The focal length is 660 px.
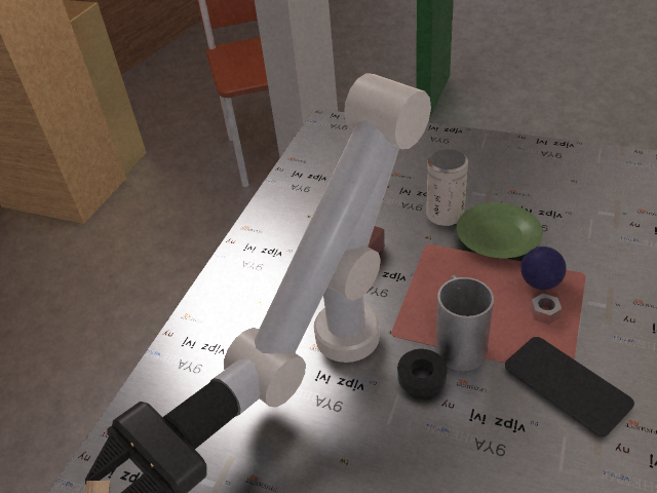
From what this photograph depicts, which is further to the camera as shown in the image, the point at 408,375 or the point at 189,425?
the point at 408,375

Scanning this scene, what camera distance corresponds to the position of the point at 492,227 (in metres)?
1.136

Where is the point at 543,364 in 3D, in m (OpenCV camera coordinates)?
(0.298, 0.163, 0.916)

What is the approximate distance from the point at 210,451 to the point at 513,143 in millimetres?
840

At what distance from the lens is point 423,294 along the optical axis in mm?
1041

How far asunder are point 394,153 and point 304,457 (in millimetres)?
405

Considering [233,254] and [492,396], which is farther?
[233,254]

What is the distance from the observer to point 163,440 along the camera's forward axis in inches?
29.13

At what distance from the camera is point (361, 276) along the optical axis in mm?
862

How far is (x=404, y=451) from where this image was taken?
84.7 centimetres

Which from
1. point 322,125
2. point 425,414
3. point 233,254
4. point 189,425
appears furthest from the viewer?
point 322,125

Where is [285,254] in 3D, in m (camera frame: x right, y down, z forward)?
(-0.073, 0.013, 1.137)

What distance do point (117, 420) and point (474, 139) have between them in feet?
2.957

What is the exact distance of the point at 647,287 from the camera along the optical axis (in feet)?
3.332

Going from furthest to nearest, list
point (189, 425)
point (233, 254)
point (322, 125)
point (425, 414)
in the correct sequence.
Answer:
point (322, 125), point (233, 254), point (425, 414), point (189, 425)

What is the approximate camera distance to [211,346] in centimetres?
100.1

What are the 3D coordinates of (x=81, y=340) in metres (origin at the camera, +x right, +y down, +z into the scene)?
(-0.848, 0.323, 2.268)

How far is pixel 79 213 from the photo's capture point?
269.3cm

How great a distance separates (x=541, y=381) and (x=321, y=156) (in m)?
0.651

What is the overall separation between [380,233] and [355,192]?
0.299 meters

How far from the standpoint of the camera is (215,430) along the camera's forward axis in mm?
781

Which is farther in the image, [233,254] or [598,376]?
[233,254]

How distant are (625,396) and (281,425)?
456 millimetres
